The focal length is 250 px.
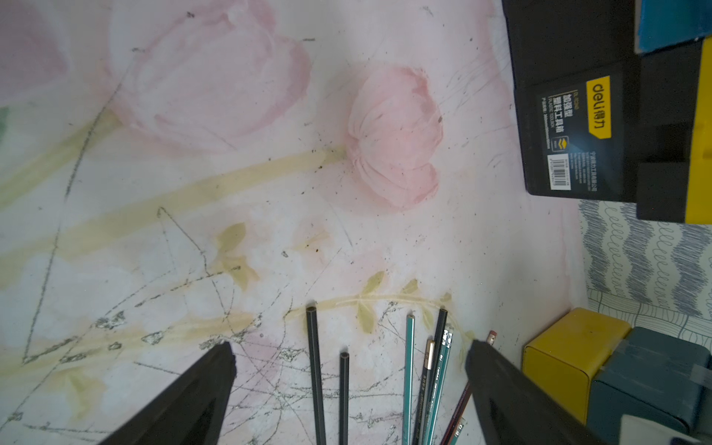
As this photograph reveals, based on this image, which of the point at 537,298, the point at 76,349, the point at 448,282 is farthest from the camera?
the point at 537,298

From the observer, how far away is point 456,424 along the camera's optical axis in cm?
28.4

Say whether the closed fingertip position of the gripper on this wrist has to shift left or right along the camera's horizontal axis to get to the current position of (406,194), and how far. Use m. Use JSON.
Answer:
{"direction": "right", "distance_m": 0.048}

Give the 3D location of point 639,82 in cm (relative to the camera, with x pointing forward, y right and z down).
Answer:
(21.0, 24.4, -10.6)

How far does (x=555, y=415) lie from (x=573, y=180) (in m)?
0.309

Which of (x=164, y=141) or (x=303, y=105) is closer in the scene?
(x=164, y=141)

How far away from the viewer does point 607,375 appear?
30.7cm

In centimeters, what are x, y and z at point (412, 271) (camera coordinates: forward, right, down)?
(23.1, 5.7, 4.7)

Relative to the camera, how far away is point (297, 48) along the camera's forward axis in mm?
157

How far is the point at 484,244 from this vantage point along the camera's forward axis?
0.292 meters

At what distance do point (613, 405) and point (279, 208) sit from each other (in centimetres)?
42.9

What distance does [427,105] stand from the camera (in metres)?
0.222

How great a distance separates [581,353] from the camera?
0.342 m

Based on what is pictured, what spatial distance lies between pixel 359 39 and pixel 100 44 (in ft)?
0.473

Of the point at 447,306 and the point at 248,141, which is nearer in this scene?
the point at 248,141

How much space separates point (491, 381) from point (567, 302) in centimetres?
52.8

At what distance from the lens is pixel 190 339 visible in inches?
5.47

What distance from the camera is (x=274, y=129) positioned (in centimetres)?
15.3

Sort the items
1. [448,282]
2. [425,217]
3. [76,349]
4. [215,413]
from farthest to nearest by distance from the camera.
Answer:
[448,282], [425,217], [76,349], [215,413]

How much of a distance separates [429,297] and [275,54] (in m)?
0.228

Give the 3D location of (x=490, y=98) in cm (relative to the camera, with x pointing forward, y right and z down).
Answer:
(27.2, 15.2, -12.1)

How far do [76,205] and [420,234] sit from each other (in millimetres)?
223

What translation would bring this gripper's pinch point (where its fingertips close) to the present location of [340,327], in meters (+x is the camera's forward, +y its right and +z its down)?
(0.098, -0.008, 0.030)

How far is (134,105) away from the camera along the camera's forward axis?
0.387ft

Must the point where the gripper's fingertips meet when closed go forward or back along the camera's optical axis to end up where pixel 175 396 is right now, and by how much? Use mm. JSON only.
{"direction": "back", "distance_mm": 27}

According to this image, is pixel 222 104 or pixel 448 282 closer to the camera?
pixel 222 104

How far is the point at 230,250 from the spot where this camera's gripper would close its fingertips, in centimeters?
9.3
